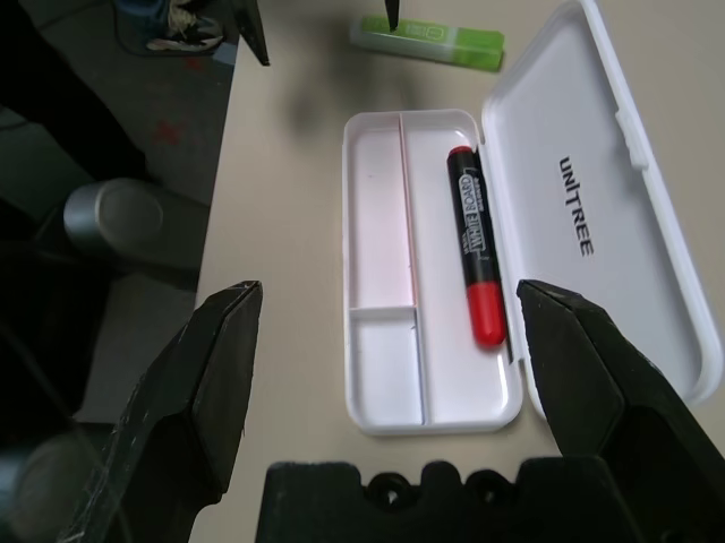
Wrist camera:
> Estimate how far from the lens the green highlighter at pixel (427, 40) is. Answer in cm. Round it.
The range from the camera to the green highlighter at pixel (427, 40) is 32 cm.
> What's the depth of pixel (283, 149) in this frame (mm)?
From the lens, pixel (283, 149) is about 297 mm away.
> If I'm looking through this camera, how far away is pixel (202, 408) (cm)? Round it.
The distance between the lens and pixel (202, 408) is 8 cm.
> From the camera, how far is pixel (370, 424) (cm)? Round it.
The depth of pixel (370, 424) is 22 cm.
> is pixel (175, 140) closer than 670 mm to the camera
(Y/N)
N
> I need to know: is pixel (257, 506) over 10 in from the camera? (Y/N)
N
